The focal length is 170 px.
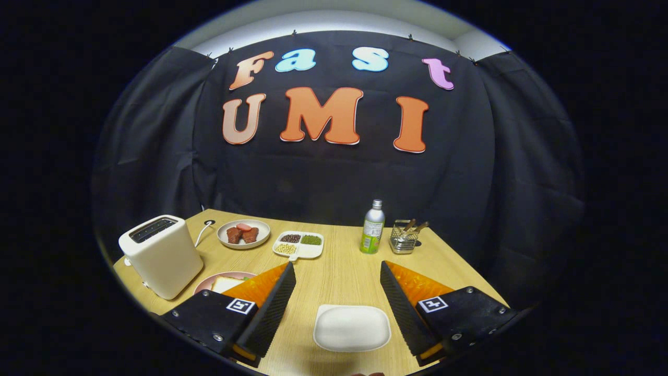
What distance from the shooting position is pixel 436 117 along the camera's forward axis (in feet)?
2.12

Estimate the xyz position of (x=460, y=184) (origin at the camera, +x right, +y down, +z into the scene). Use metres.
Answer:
(0.600, -0.062, 0.695)

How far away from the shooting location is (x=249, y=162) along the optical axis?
2.705ft

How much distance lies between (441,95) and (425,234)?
0.80m

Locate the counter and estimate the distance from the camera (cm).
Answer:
(339,261), 49.7 cm

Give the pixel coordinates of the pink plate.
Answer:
(206, 282)

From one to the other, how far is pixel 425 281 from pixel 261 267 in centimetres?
46.2

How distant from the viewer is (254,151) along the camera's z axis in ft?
2.63

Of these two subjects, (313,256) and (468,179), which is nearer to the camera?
(313,256)

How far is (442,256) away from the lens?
0.50 m

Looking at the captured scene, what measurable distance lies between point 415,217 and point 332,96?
0.79m

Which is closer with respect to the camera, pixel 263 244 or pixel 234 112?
pixel 263 244

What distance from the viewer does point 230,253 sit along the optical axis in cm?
44.9

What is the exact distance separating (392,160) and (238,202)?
90.9 centimetres

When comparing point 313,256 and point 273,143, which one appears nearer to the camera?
point 313,256

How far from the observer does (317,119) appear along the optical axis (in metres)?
0.72

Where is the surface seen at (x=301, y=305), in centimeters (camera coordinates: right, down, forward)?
(-8.3, 28.0, 29.7)

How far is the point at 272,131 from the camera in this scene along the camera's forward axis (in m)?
0.76

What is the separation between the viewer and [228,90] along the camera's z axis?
2.335 ft

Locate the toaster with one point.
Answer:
(160,255)
